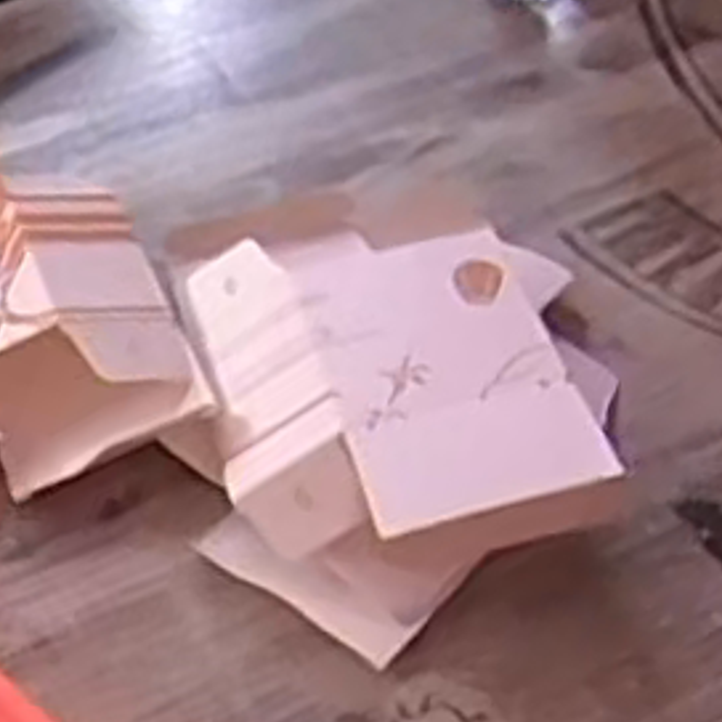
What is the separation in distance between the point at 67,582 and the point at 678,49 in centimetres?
40.6

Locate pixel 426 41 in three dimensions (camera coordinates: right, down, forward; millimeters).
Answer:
(32, -159, 782)

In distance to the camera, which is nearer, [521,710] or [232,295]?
[521,710]

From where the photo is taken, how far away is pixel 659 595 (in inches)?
22.27

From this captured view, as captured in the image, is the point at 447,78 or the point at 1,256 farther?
the point at 447,78

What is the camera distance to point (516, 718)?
53.4cm

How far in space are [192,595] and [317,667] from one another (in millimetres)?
53

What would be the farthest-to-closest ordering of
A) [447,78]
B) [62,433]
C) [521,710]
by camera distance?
[447,78] > [62,433] > [521,710]

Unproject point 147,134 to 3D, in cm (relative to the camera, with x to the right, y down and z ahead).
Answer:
(-10.1, -10.7, 73.8)

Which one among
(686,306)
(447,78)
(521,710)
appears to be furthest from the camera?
(447,78)

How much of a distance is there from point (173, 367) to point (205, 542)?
74 millimetres

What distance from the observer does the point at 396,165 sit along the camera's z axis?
2.364ft

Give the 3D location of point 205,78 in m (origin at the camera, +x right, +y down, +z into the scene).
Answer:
(-0.076, -0.139, 0.766)

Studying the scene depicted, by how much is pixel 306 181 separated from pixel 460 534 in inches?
9.34

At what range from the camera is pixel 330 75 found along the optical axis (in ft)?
2.498

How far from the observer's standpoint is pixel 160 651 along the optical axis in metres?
0.551

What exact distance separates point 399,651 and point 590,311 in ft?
0.578

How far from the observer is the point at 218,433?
0.594 metres

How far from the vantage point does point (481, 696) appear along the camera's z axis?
538mm

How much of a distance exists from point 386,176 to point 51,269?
6.67 inches

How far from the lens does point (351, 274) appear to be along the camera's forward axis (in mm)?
618

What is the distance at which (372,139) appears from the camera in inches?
28.84
